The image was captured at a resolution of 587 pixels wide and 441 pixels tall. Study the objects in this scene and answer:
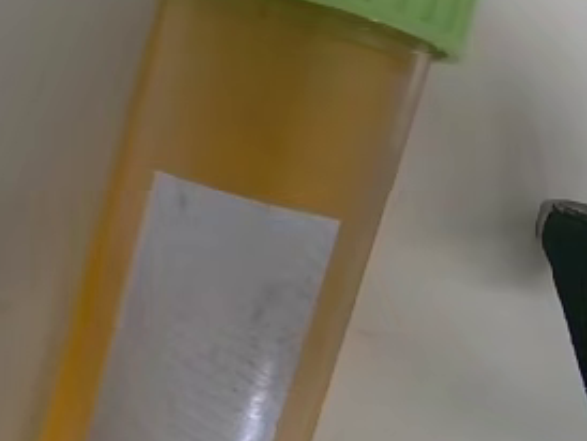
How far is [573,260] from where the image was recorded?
0.317ft

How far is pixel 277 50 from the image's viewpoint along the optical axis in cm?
8.0

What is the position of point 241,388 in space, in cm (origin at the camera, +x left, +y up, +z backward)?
(0.5, -1.7, -8.7)

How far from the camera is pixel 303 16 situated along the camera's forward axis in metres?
0.079

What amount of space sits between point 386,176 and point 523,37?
0.030m

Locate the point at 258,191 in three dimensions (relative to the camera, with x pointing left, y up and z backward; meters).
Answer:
(0.004, 0.003, -0.082)

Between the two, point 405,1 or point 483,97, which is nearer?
point 405,1

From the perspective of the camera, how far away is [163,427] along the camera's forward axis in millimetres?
87

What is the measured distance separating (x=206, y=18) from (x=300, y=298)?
1.16 inches

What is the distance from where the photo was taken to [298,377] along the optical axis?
90 mm

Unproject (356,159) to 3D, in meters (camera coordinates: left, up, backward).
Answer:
(-0.006, 0.006, -0.086)

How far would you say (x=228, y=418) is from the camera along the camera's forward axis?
8.7 cm

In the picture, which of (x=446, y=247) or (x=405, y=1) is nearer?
(x=405, y=1)

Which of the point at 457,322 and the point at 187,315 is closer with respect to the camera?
the point at 187,315

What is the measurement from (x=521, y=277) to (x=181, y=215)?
0.048m

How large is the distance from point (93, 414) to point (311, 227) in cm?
3.1

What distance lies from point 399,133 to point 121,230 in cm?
3.1

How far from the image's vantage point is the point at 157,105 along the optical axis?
0.279ft

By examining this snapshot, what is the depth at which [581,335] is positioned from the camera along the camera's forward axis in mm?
96

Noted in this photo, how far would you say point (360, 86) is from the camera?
0.273 feet
